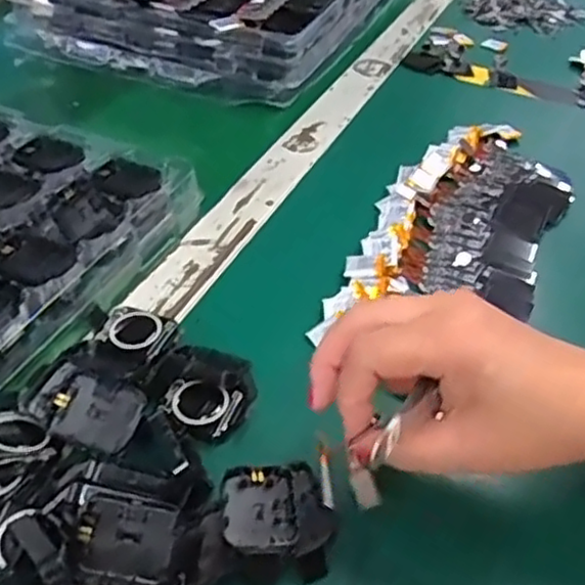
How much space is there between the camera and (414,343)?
0.893 feet

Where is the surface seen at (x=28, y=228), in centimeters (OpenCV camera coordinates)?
(-15.8, -3.9, 43.7)

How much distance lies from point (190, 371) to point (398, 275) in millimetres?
150

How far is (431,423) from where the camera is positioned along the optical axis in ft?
0.926

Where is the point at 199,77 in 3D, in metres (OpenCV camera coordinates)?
(-0.086, -0.199, 0.653)

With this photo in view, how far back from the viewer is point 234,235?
48.7 cm

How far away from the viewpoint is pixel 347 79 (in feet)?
2.227

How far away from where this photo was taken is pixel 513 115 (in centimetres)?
68.9

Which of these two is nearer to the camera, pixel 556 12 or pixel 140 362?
pixel 140 362

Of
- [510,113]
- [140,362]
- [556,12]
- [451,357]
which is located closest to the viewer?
[451,357]

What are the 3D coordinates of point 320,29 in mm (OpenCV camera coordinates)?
(27, -251, 662)

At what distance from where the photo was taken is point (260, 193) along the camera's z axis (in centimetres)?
53.0

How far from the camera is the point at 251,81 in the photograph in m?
0.641

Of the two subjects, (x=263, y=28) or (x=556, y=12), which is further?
(x=556, y=12)

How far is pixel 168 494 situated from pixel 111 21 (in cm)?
50.7

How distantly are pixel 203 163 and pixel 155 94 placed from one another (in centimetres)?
8.9

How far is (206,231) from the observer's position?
0.490 meters

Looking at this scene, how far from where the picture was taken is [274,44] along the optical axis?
2.017 feet

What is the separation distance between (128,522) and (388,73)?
0.531m

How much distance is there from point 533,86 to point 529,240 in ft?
0.911

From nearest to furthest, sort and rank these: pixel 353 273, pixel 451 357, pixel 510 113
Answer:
pixel 451 357, pixel 353 273, pixel 510 113

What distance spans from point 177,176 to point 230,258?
66mm

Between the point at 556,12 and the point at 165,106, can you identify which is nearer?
the point at 165,106
